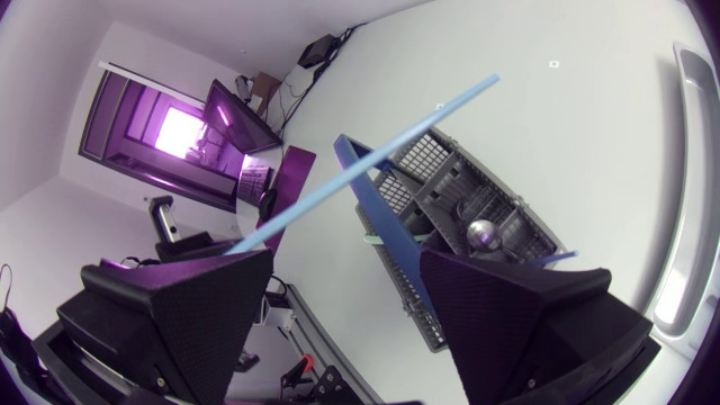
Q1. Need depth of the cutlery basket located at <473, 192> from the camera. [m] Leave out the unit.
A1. 0.297

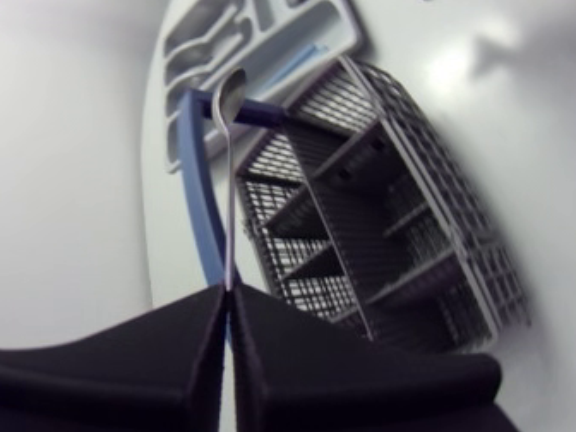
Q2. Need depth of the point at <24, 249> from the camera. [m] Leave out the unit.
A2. 0.585

